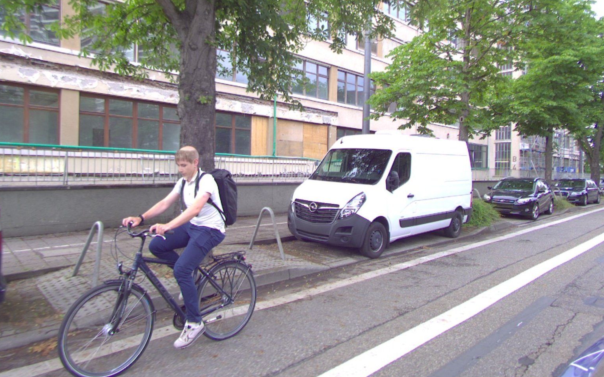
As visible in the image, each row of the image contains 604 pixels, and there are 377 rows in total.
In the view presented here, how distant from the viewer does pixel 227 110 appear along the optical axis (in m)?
21.7

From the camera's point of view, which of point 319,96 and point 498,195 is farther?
point 319,96

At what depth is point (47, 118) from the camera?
65.9 feet

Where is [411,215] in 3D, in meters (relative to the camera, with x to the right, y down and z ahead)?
(2.29, 0.54, 8.49)

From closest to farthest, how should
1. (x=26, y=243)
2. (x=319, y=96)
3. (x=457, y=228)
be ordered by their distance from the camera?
(x=26, y=243) < (x=457, y=228) < (x=319, y=96)

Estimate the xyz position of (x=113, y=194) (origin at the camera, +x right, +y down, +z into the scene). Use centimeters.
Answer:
(-436, 15, 872)

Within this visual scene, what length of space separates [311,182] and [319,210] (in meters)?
0.90

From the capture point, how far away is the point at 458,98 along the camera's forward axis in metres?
14.3

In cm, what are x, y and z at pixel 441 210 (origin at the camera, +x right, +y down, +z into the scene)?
(324, 48, 949)

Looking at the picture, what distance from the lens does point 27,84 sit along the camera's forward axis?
48.7 ft

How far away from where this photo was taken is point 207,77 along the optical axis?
5471 mm

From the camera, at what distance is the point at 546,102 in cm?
1784

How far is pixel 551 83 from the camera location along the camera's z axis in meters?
21.4

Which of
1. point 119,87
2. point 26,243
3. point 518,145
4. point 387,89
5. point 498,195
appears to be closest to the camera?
point 26,243

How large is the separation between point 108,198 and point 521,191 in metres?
14.2

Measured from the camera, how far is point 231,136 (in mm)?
22231

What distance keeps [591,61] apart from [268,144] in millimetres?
16170

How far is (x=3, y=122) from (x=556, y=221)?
81.6 ft

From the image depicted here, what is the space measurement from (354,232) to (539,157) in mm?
53818

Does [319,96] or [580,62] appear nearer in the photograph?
[580,62]

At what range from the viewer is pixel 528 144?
48206mm

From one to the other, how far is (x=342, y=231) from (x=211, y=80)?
11.6ft

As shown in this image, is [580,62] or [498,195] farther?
[580,62]
